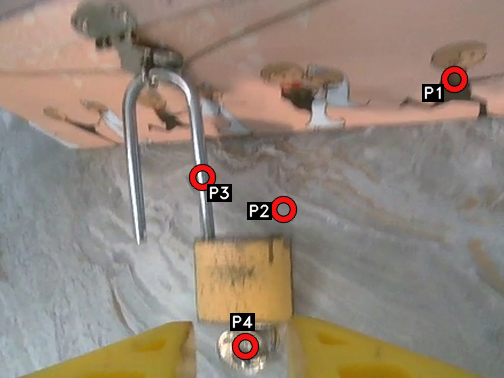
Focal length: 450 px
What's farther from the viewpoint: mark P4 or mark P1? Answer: Mark P4, by depth.
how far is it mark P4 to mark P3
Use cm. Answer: It comes to 5.5 centimetres.
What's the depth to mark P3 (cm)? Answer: It's 14.3 centimetres away.
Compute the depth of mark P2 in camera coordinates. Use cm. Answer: I'd estimate 16.0 centimetres.
